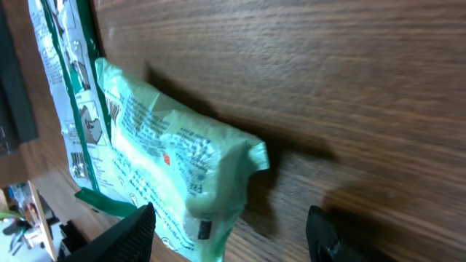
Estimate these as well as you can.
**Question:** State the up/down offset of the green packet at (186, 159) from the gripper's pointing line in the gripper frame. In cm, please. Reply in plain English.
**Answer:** Shift 2 cm up to line up.

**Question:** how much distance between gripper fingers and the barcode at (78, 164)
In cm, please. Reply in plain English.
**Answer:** That's about 24 cm.

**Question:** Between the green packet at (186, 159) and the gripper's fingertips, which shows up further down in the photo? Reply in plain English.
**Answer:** The gripper's fingertips are further down in the photo.

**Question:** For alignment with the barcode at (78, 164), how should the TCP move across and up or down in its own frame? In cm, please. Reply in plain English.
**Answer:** The in-plane displacement from the gripper axis to the barcode at (78, 164) amounts to 17 cm left and 7 cm down.

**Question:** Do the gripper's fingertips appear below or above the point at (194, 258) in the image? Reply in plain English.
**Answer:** In the image, the gripper's fingertips are above the point at (194, 258).

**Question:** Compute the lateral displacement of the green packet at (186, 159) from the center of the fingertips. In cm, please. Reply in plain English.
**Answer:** Roughly 2 cm left for the green packet at (186, 159).

